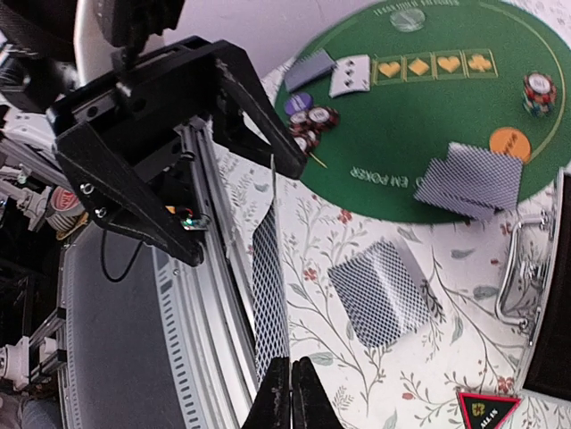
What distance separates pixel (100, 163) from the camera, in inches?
4.1 inches, roughly.
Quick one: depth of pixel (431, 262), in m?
It's 0.273 meters away.
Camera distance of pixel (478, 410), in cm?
Roughly 18.4 centimeters.
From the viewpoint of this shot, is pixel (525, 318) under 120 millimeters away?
No
